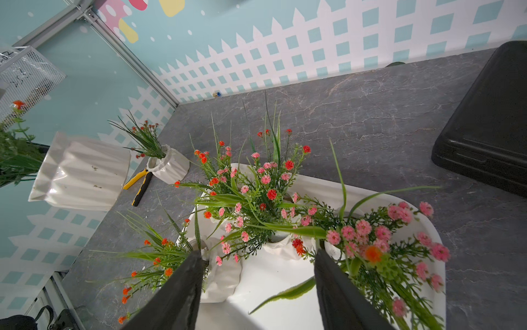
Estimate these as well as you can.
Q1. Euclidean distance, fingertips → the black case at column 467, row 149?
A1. 28.7 cm

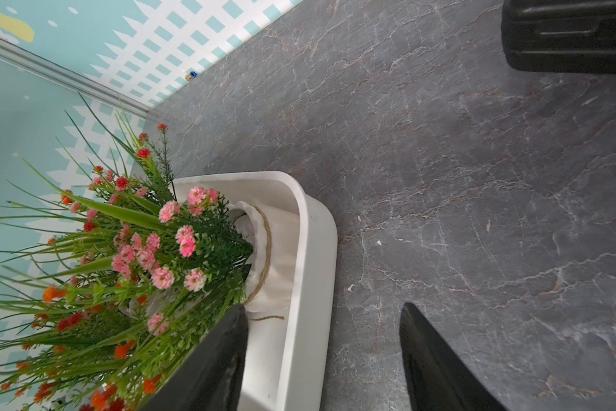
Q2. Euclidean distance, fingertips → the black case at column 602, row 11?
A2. 19.7 cm

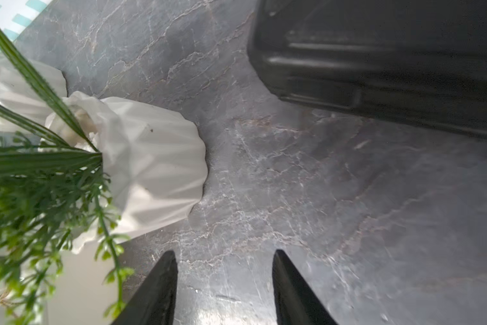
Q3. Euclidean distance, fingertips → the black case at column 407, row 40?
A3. 10.0 cm

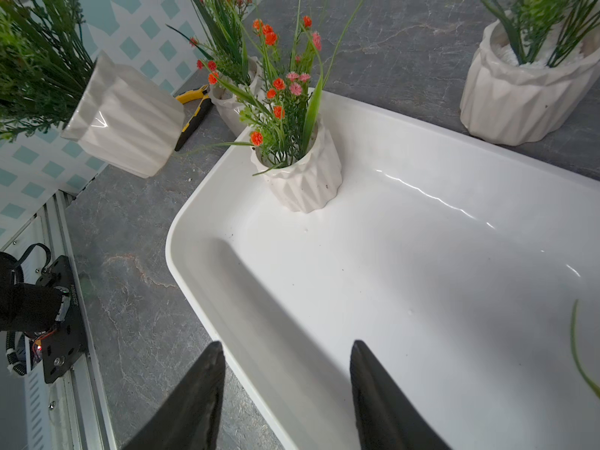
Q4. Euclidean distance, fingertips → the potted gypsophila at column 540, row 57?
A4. 30.0 cm

